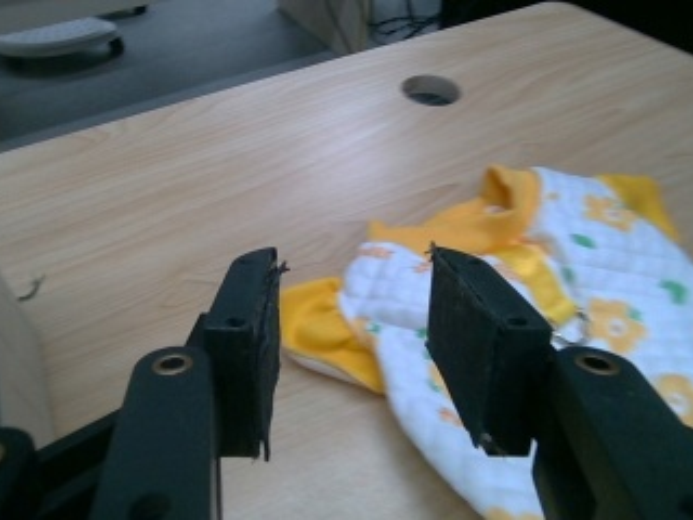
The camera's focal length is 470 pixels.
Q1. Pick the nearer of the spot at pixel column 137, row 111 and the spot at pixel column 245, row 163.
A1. I'd say the spot at pixel column 245, row 163.

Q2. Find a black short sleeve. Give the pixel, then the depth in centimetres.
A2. The camera can't see the black short sleeve from here.

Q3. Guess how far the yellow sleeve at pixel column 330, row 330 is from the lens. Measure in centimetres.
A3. Somewhere near 22.2 cm.

